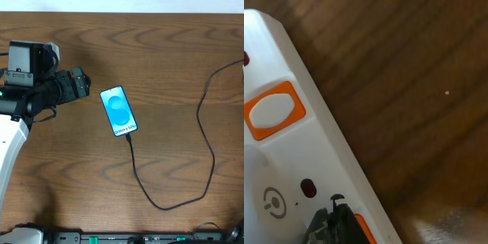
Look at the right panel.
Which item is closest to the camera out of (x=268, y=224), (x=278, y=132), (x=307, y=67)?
(x=268, y=224)

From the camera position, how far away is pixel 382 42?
0.116 m

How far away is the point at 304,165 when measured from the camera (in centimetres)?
10.1

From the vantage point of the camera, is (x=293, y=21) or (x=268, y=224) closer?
(x=268, y=224)

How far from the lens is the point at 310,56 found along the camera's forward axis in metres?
0.124

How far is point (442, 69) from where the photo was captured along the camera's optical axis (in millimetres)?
111

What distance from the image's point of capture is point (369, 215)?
0.333ft

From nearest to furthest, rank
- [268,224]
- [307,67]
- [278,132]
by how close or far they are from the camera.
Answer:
[268,224], [278,132], [307,67]

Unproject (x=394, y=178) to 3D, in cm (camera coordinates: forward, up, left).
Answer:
(11.6, -2.2, -1.0)

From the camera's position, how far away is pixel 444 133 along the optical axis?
111mm

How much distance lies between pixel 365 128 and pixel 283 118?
0.033 meters

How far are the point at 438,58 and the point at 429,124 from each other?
24 mm

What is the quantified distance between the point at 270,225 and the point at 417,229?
0.062m

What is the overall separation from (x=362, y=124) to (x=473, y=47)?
0.158ft

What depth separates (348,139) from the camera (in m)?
0.120

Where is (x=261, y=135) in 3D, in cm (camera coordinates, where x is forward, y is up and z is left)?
(10.2, -0.5, 3.8)

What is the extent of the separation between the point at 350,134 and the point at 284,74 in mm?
36

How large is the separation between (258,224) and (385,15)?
3.45 inches

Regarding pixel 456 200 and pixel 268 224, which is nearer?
pixel 268 224

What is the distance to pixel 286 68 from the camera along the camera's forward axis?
10.5 cm

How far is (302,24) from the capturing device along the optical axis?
0.125m

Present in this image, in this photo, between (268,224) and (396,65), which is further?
(396,65)

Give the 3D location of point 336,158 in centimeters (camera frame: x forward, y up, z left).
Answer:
(10.2, -1.3, 1.1)
